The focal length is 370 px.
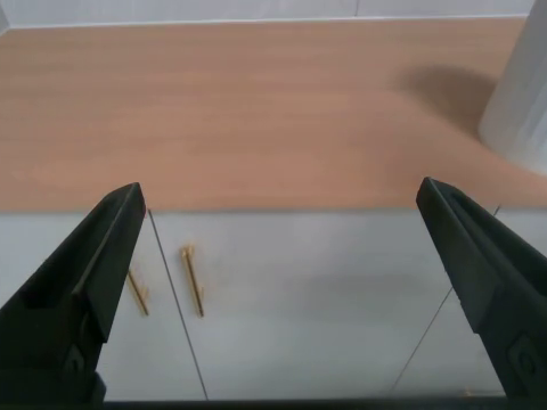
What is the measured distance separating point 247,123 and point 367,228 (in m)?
0.208

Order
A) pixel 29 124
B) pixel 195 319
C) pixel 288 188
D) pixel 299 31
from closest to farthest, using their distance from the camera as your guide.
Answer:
pixel 288 188
pixel 29 124
pixel 195 319
pixel 299 31

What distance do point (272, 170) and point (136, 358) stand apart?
1.792 ft

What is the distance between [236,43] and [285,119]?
1.048 ft

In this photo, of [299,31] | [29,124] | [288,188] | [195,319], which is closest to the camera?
[288,188]

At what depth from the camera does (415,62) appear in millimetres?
676

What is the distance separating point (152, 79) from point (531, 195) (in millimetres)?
554

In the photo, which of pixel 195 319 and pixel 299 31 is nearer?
pixel 195 319

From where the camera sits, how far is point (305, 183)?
1.319ft

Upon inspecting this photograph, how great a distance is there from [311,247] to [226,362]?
1.384 ft

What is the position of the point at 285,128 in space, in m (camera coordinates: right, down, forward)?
(0.015, -0.101, 0.489)

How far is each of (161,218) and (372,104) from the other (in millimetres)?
341

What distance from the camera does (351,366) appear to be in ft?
2.528

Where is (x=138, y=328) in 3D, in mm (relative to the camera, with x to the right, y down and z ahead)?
(-235, 215, 626)

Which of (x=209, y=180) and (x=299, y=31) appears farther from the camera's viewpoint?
(x=299, y=31)

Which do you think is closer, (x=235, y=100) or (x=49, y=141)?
(x=49, y=141)

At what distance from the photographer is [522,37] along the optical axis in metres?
0.396

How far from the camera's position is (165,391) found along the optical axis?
0.921 meters

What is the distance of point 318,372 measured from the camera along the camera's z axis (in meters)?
0.803

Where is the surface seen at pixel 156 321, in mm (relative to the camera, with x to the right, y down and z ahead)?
(-196, 195, 605)

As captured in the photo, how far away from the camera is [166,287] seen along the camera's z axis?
526 mm

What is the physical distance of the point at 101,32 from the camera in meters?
0.794

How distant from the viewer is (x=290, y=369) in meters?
0.782
